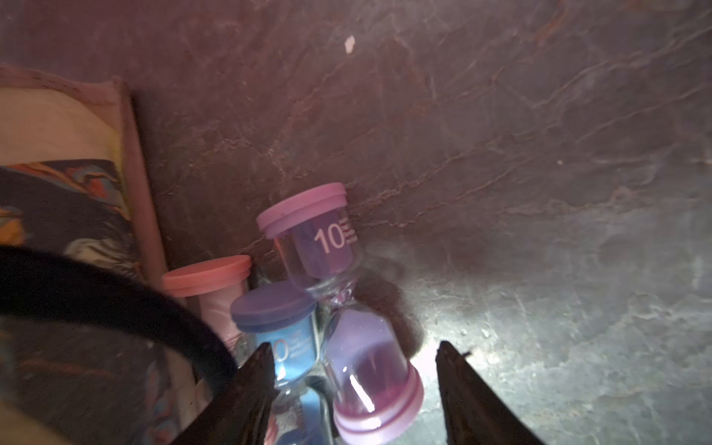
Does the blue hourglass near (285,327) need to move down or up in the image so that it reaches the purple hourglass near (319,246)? up
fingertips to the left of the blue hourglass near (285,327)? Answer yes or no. no
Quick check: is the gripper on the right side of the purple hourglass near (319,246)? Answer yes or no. yes
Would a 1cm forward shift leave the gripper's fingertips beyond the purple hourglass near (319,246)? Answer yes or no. no
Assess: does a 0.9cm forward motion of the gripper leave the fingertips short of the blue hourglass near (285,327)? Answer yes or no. yes
